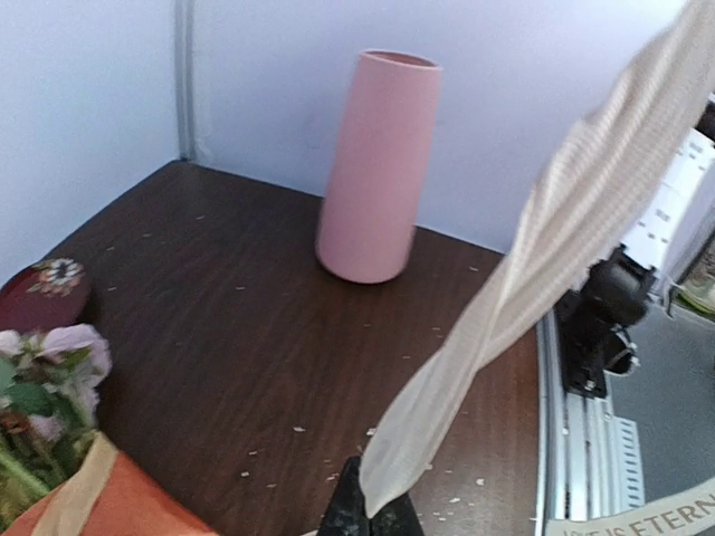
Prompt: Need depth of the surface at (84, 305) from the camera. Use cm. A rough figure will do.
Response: 37 cm

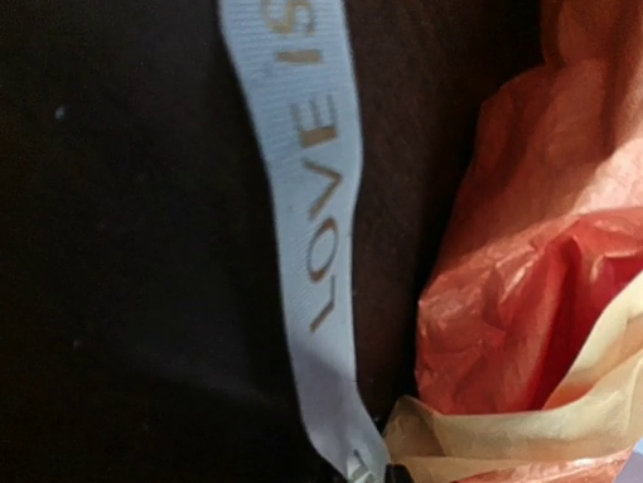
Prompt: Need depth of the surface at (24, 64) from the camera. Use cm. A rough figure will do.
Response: 3 cm

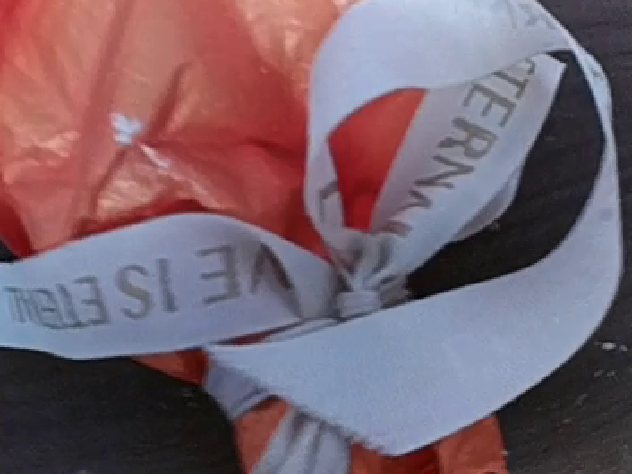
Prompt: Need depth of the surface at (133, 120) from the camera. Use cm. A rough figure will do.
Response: 11 cm

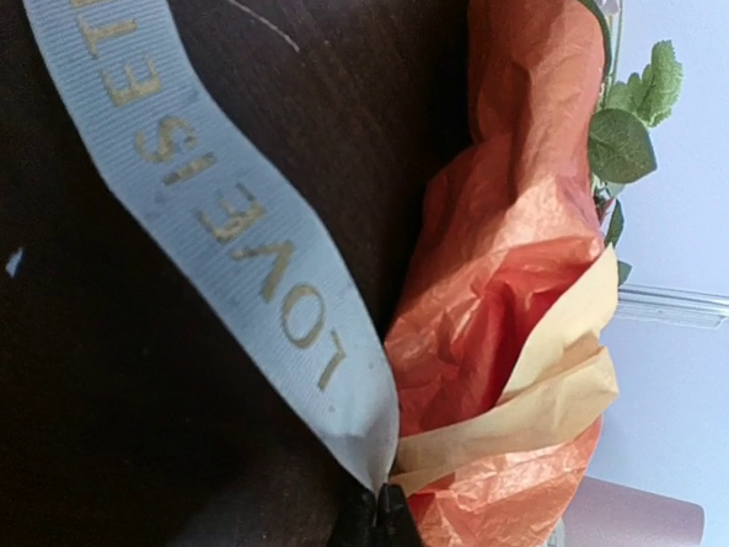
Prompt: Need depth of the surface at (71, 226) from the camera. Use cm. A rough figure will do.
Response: 5 cm

